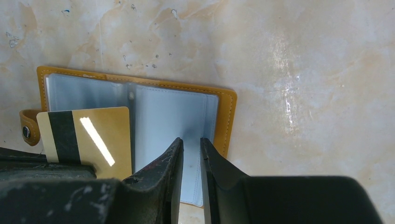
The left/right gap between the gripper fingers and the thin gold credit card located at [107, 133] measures 6 cm left.
